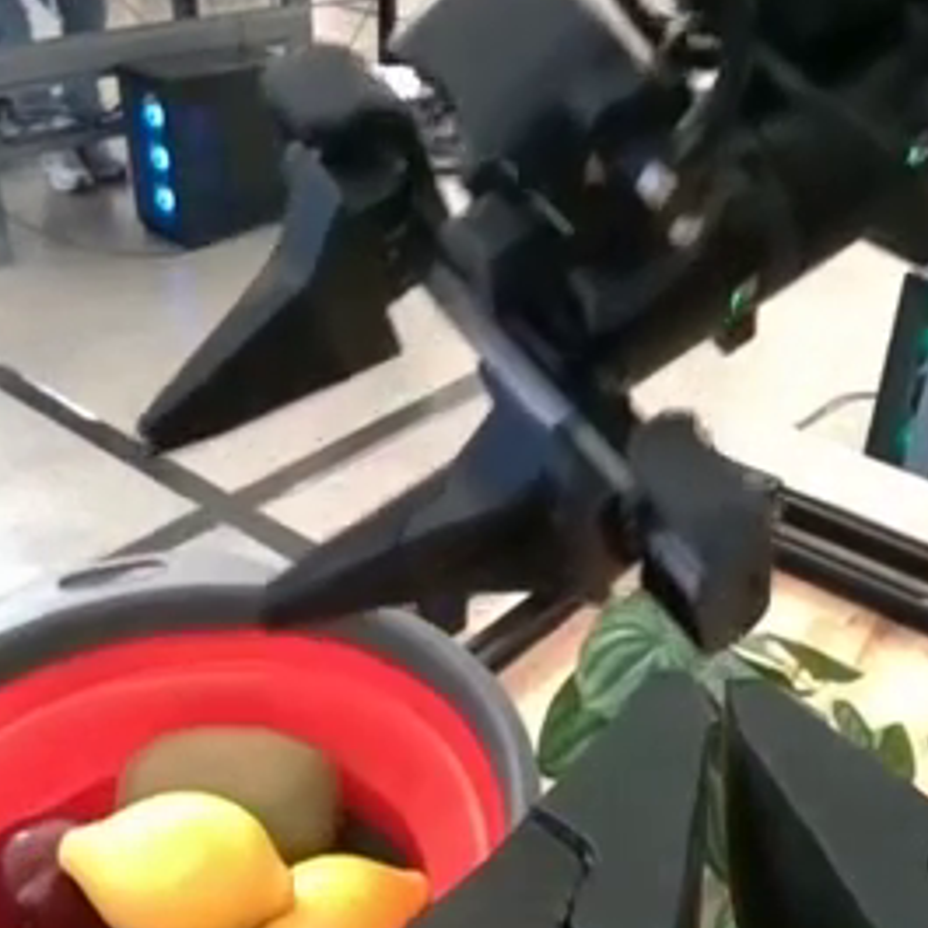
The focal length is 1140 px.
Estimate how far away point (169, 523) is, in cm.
222.5
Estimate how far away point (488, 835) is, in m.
0.331
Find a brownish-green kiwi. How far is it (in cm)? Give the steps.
Location: (229, 782)
Edge pixels: (146, 749), (342, 815)
Span in pixels = sqrt((342 - 146)^2 + (815 - 749)^2) = 207 px
Real span: about 6.5 cm
Distance = focal length * real span / span in pixels = 1140 * 6.5 / 207 = 35.8 cm
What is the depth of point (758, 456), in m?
0.891
